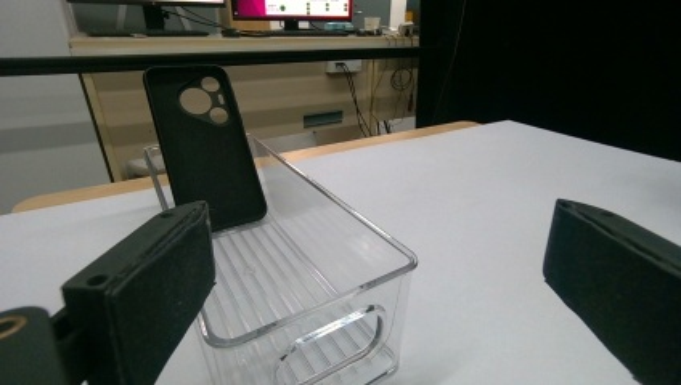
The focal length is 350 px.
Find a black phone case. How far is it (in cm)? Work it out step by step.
Pixel: (204, 148)
Edge pixels: (181, 65), (227, 227)
Apparent span = √((227 - 181)² + (227 - 65)²) = 168 px
True span ≈ 16.8 cm
Depth = focal length × true span / apparent span = 350 × 16.8 / 168 = 35.0 cm
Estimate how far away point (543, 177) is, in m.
0.453
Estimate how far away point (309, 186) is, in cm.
25.3
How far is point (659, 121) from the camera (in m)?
0.926
